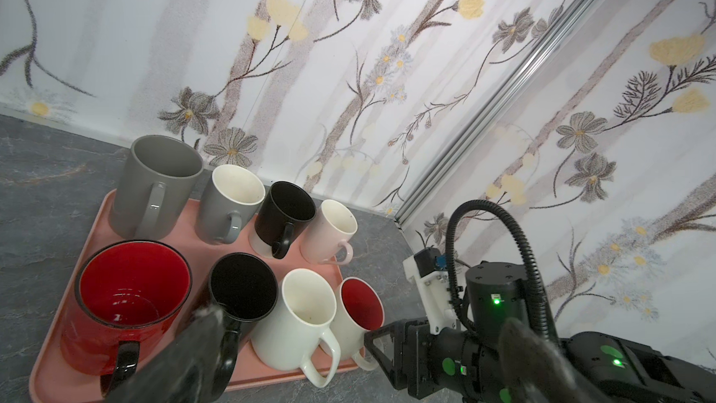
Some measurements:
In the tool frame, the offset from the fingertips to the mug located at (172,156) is 0.254 m left, 0.070 m down and 0.296 m forward.
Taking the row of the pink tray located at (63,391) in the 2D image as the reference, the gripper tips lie above it.
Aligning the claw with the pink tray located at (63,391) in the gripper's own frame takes 0.256 m left and 0.183 m down.
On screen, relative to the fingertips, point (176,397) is lower.
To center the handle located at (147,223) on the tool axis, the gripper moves 0.238 m left and 0.106 m down.
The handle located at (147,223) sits 0.329 m from the gripper's fingertips.
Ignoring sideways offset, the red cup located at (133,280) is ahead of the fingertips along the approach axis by 0.163 m.
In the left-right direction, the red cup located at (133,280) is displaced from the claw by 0.243 m left.
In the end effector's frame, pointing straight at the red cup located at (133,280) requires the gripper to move down.
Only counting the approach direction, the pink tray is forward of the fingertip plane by 0.079 m.
